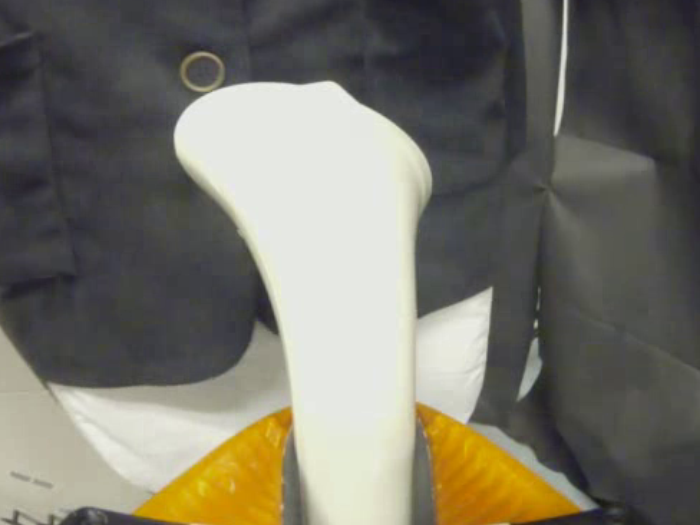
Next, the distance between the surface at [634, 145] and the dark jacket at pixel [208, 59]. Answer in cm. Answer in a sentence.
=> The dark jacket at pixel [208, 59] lies at a distance from the surface at [634, 145] of about 77.4 centimeters.
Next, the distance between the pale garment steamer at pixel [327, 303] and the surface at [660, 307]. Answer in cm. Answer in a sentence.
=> The surface at [660, 307] lies at a distance from the pale garment steamer at pixel [327, 303] of about 88.5 centimeters.
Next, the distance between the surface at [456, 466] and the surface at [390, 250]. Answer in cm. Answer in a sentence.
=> The surface at [390, 250] lies at a distance from the surface at [456, 466] of about 7.1 centimeters.
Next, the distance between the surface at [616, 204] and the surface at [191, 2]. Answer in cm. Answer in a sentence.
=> The surface at [191, 2] lies at a distance from the surface at [616, 204] of about 83.0 centimeters.
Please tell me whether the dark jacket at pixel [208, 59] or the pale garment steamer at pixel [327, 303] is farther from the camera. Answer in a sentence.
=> Of the two, the dark jacket at pixel [208, 59] and the pale garment steamer at pixel [327, 303], the farther is the dark jacket.
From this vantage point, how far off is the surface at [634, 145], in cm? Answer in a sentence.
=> The surface at [634, 145] is at a depth of 69.8 centimeters.
